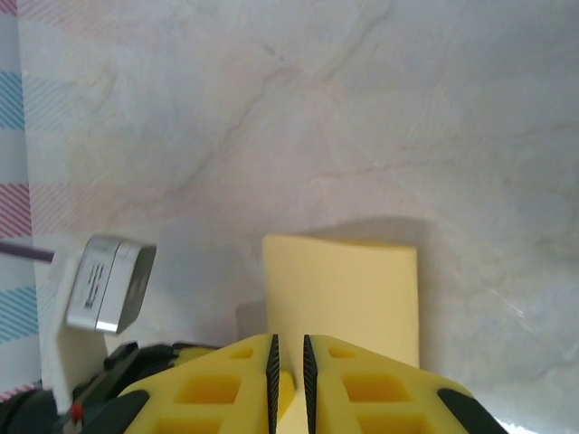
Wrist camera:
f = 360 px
how far away is the spot at pixel (x=255, y=58) from the camera in this shot 19.5 centimeters
Farther one, the spot at pixel (x=422, y=108) or the spot at pixel (x=564, y=353)? The spot at pixel (x=422, y=108)
The spot at pixel (x=93, y=214) closer than the spot at pixel (x=371, y=41)? Reply YES or NO. NO
